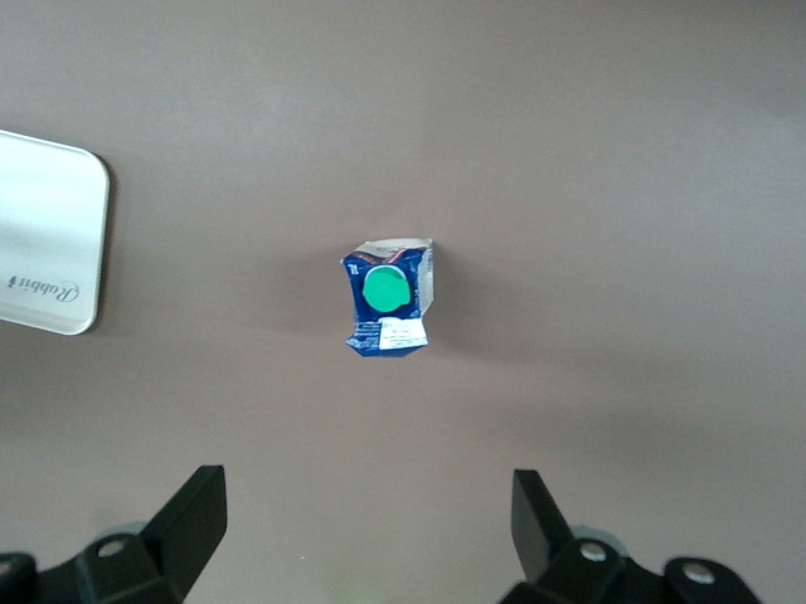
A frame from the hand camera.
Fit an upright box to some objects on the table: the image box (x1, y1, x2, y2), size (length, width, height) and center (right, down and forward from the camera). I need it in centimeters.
blue milk carton: [341, 239, 433, 357]; [8.2, 6.4, 20.4]; [-0.3, -1.6, 45.4] cm

